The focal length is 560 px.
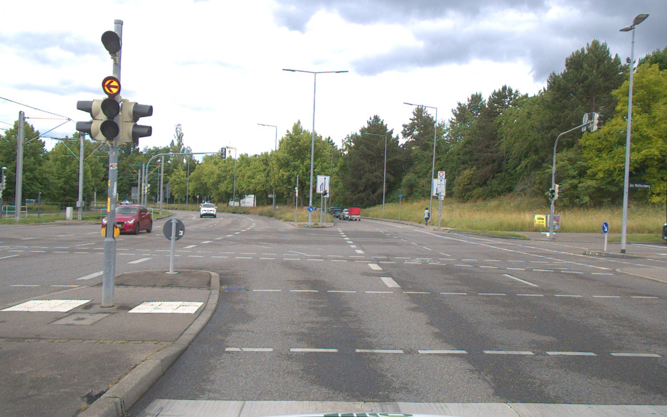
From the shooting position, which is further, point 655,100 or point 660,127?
point 655,100

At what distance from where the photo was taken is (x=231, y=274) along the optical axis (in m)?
12.2

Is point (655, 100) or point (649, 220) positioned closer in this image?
point (649, 220)

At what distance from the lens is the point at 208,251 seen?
18.4m

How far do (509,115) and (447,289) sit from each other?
201ft

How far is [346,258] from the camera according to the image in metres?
16.8

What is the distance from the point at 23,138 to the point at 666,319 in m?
74.1

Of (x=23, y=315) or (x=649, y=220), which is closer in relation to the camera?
(x=23, y=315)

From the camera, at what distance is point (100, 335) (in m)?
6.38

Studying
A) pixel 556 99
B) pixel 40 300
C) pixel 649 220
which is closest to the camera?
pixel 40 300

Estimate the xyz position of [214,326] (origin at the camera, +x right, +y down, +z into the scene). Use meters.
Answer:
(-1.56, 1.46, 7.05)

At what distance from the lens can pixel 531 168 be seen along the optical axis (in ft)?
203

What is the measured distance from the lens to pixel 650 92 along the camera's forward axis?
4822 centimetres

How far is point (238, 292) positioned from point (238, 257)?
6698 mm

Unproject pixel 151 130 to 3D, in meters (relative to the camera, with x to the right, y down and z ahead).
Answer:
(-2.67, -1.01, 7.98)

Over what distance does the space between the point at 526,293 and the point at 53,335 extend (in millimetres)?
7731

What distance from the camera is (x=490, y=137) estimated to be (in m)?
70.9

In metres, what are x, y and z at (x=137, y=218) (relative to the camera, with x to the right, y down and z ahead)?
(-10.43, 0.68, 29.01)

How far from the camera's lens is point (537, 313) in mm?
8368

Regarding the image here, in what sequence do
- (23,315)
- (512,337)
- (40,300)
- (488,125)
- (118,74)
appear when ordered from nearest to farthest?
1. (512,337)
2. (23,315)
3. (118,74)
4. (40,300)
5. (488,125)

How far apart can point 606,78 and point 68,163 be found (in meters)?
67.2

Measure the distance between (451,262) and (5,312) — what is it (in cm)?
1172

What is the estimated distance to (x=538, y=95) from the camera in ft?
221
